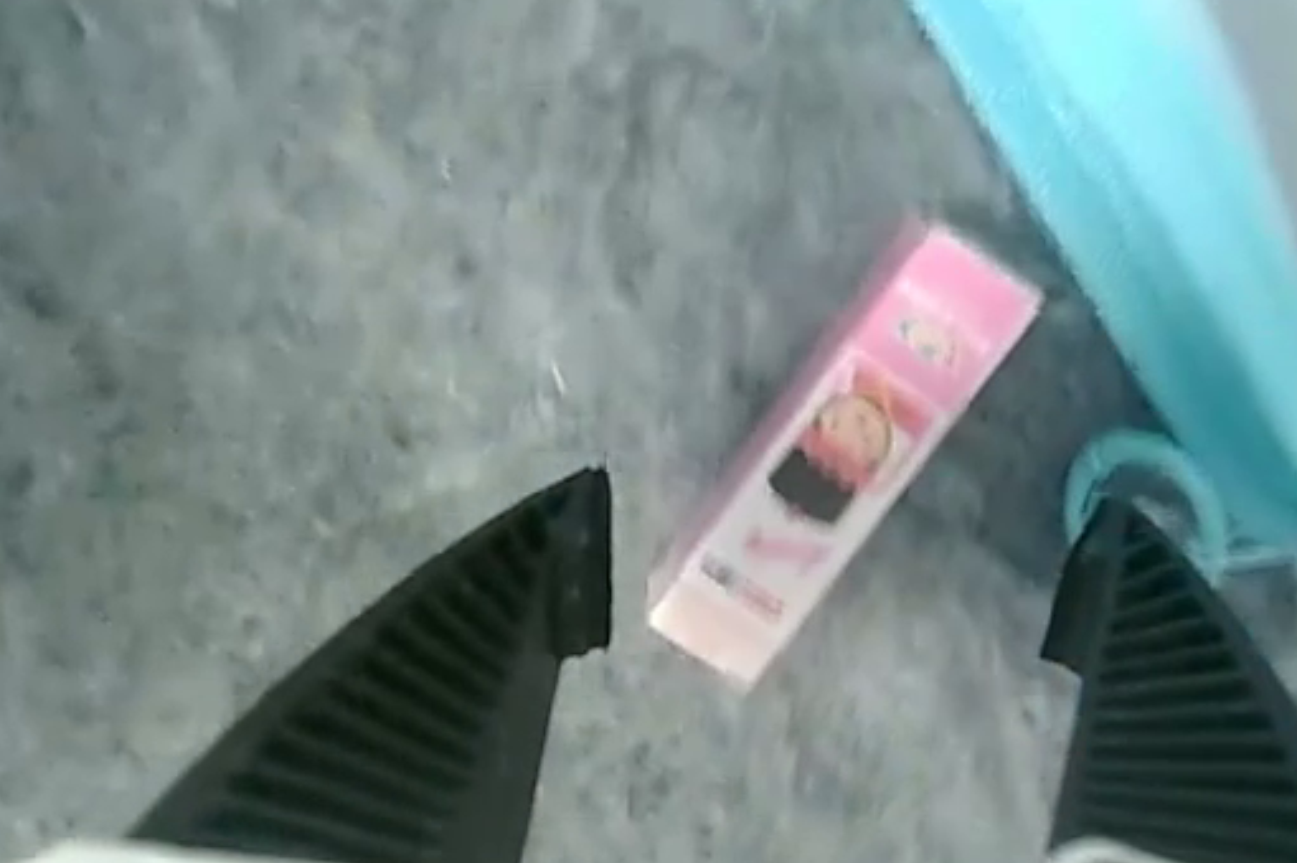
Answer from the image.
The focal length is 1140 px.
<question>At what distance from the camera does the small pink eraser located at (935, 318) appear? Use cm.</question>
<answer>approx. 13.5 cm</answer>
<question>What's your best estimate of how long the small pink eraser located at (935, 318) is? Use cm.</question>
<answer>approx. 6.3 cm</answer>
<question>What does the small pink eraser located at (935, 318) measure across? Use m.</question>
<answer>approx. 0.019 m</answer>
